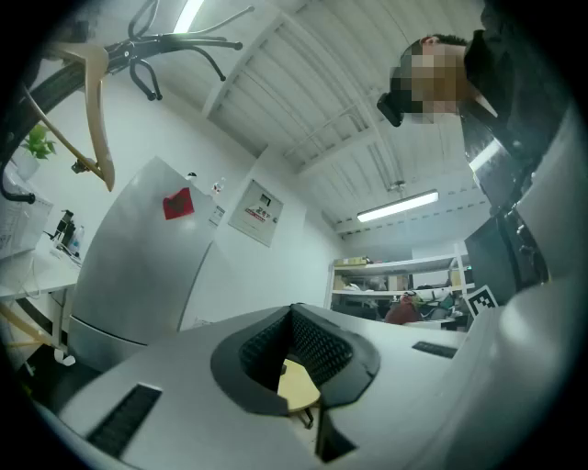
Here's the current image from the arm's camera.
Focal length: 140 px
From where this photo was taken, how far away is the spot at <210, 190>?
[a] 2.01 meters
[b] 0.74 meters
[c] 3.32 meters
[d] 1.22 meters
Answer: d
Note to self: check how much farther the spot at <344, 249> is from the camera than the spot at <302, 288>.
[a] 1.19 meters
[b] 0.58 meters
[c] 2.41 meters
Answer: a
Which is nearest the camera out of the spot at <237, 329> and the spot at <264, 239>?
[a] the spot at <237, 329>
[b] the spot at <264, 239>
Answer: a
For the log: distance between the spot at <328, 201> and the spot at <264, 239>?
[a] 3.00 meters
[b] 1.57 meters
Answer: b
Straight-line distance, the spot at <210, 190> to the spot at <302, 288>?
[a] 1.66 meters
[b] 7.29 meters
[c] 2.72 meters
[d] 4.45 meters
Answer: a
